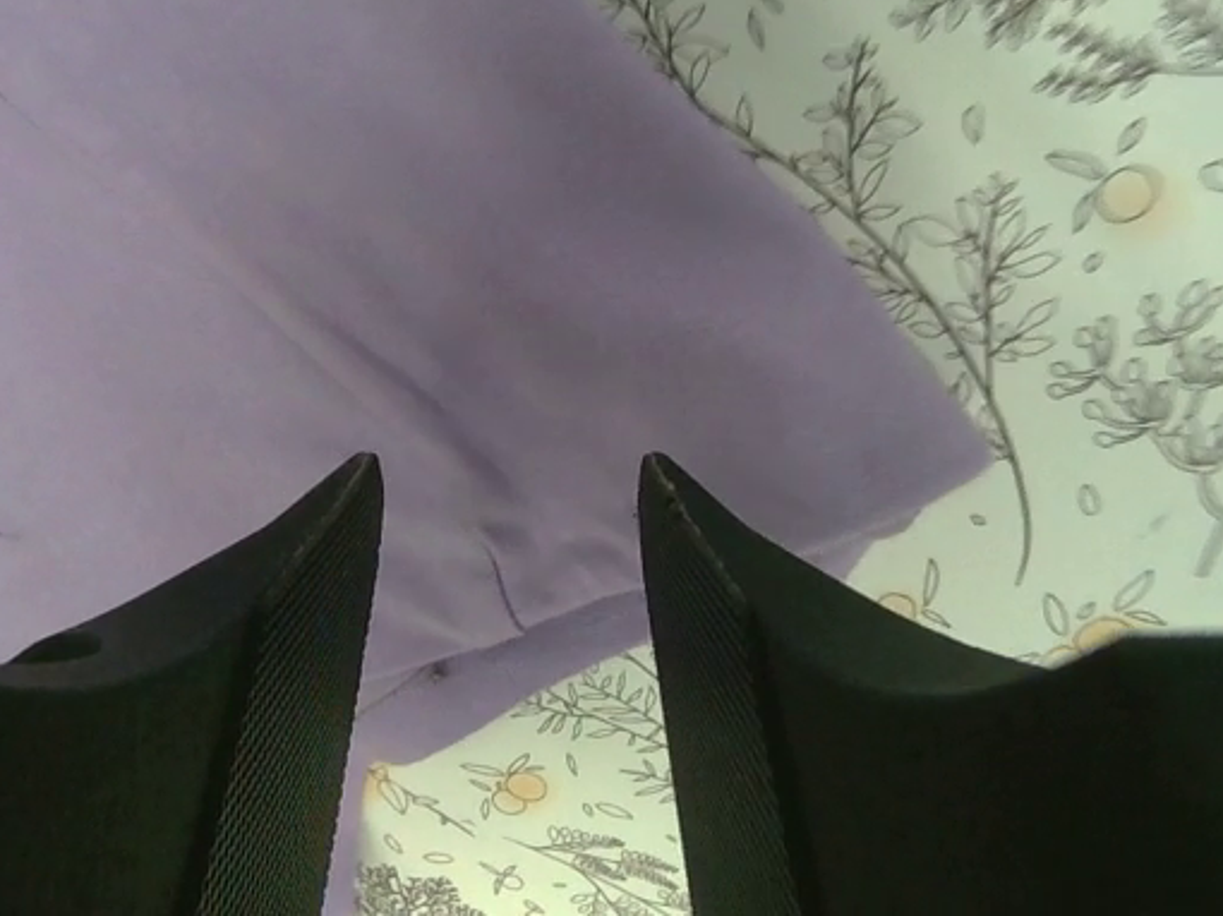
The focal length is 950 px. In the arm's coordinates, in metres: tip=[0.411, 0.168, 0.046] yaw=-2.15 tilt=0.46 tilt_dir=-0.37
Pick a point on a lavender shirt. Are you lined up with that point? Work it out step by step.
Lavender shirt: at (197, 161)
Spot straight below the gripper: (526, 388)
Offset right in the picture ≈ -0.058 m
Offset up in the picture ≈ 0.041 m
Picture right, in the arm's axes = (cos(yaw), sin(yaw)) = (cos(-2.15), sin(-2.15)) = (-0.547, -0.837)
Picture up, in the arm's axes = (-sin(yaw), cos(yaw)) = (0.837, -0.547)
Move = offset right × picture right + offset up × picture up = -0.058 × (-0.547, -0.837) + 0.041 × (0.837, -0.547) = (0.066, 0.026) m
Goal = tip + move = (0.411, 0.168) + (0.066, 0.026) = (0.477, 0.194) m
Distance to move = √(0.066² + 0.026²) = 0.071 m
Lined up (within 0.02 m)? 0.071 ≥ 0.02, so no
